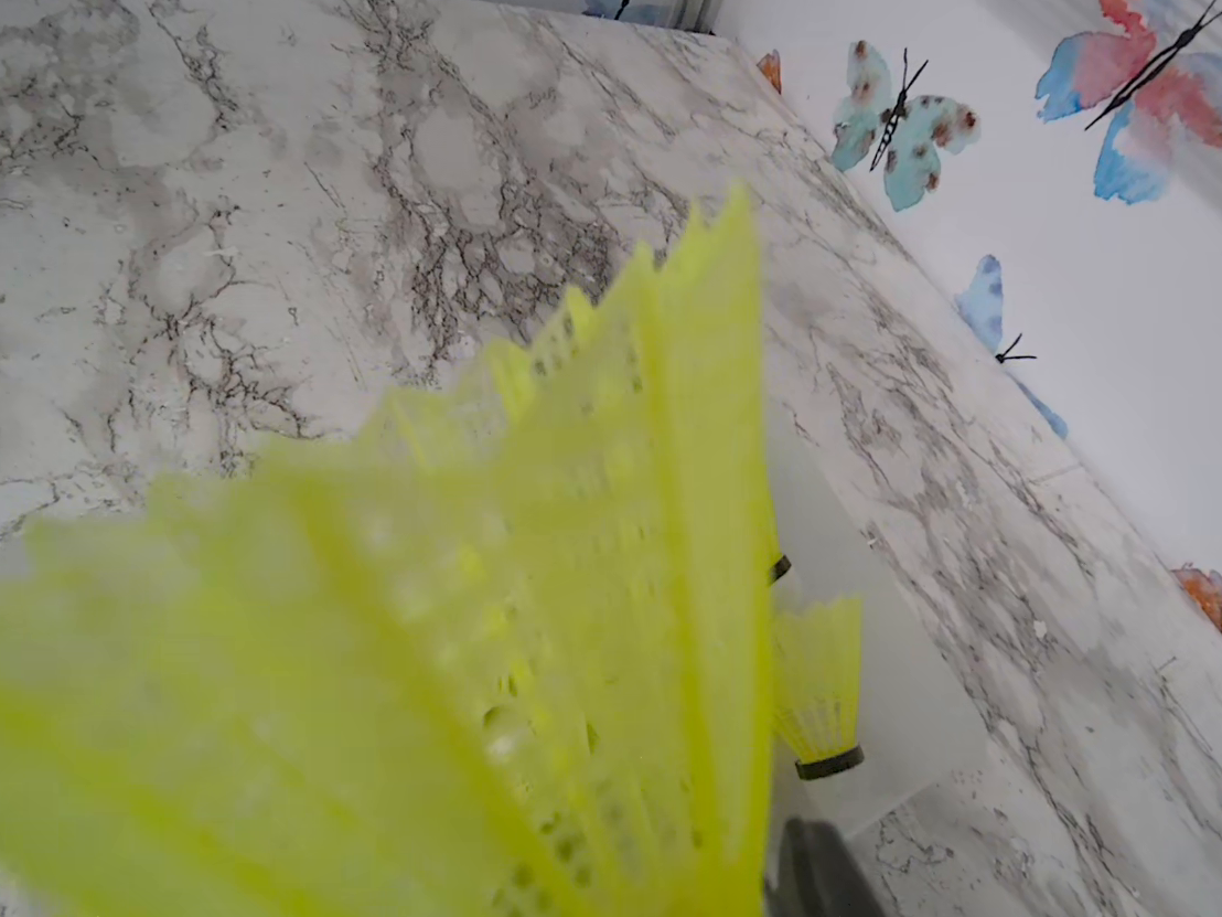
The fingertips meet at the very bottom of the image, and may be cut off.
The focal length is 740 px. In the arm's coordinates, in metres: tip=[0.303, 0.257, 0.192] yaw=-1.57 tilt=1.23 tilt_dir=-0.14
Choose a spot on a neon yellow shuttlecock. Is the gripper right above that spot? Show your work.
Neon yellow shuttlecock: pixel (824, 632)
Going straight down, the gripper lands at: (668, 874)
Gap right in the picture ≈ 0.109 m
Gap up in the picture ≈ 0.118 m
Picture right, in the arm's axes = (cos(yaw), sin(yaw)) = (cos(-1.57), sin(-1.57)) = (0.001, -1.000)
Picture up, in the arm's axes = (-sin(yaw), cos(yaw)) = (1.000, 0.001)
Move = gap right × picture right + gap up × picture up = 0.109 × (0.001, -1.000) + 0.118 × (1.000, 0.001) = (0.118, -0.109) m
Target = tip + move = (0.303, 0.257) + (0.118, -0.109) = (0.421, 0.148) m
Length of the move = √(0.118² + (-0.109)²) = 0.161 m
Lined up (within 0.02 m)? 0.161 ≥ 0.02, so no
